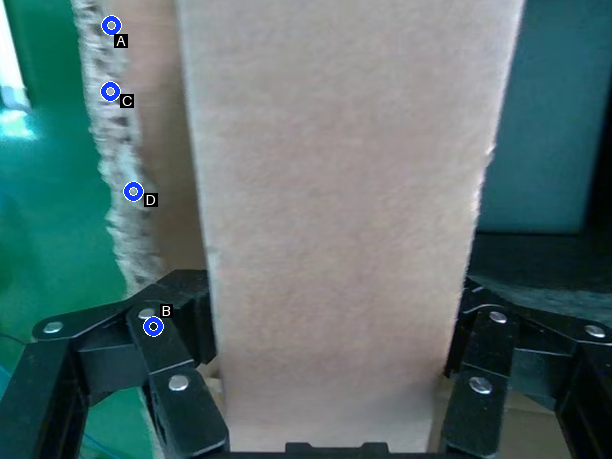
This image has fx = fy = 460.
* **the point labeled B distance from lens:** 11.2 cm
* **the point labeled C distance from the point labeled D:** 4.1 cm
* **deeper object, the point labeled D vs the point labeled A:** the point labeled D
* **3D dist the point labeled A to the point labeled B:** 11.9 cm
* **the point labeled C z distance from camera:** 18.0 cm
